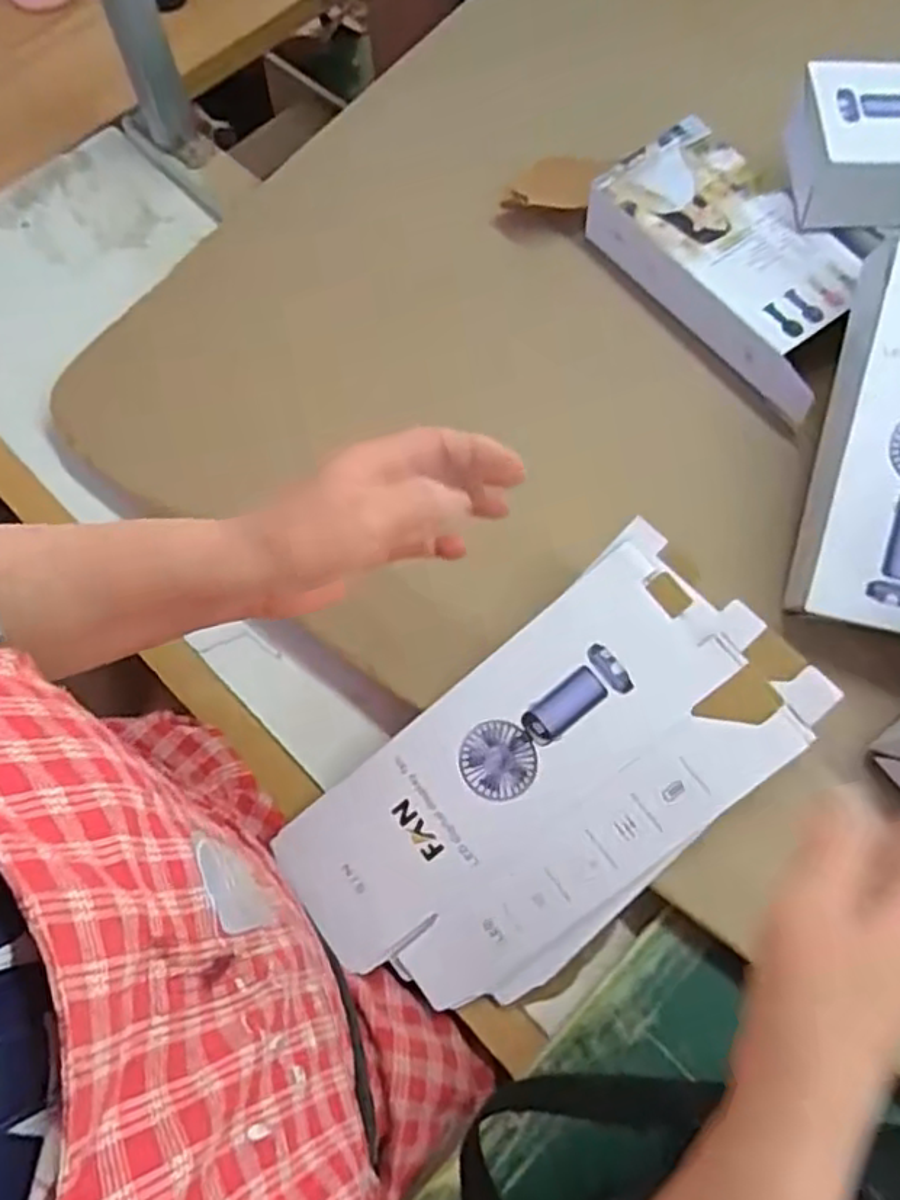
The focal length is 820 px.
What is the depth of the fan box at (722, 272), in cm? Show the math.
Endpoints: (590, 192), (814, 396)
Physical size ~ 21.3 cm
Size in the image = sqrt((814 - 590)**2 + (396 - 192)**2) = 303 px
Distance = focal length * physical size / size in the image = 820 * 21.3 / 303 = 57.6 cm
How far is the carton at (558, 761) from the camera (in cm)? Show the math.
Endpoints: (342, 966), (749, 606)
Physical size ~ 31.1 cm
Size in the image = sqrt((749 - 342)**2 + (966 - 606)**2) = 543 px
Distance = focal length * physical size / size in the image = 820 * 31.1 / 543 = 47.0 cm
